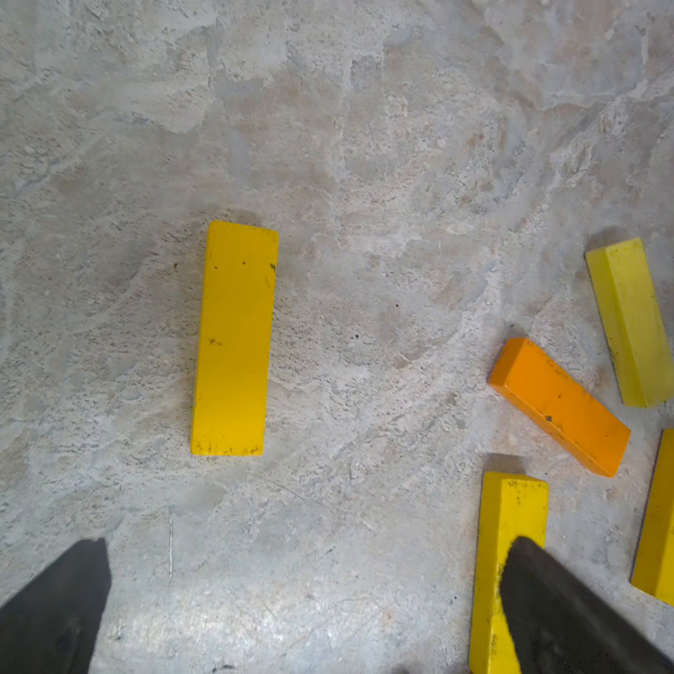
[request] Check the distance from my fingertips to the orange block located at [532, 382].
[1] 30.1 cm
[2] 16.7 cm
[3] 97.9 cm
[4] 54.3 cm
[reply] 2
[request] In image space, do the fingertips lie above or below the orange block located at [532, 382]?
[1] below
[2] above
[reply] 1
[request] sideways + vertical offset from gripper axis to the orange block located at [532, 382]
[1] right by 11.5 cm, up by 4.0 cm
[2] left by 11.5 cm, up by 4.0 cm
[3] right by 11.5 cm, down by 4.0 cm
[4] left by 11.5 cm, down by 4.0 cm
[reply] 3
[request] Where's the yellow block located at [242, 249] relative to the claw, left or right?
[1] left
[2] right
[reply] 1
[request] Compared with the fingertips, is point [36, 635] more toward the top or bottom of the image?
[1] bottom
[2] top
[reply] 1
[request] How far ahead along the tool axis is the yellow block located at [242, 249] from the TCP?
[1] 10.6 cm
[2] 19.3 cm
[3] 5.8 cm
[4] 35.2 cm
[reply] 1
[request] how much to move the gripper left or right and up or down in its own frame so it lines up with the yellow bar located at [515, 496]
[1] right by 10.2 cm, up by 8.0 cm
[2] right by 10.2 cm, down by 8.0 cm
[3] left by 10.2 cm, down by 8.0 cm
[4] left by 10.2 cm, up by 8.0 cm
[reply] 2
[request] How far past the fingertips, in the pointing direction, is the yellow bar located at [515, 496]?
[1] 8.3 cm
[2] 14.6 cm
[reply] 1
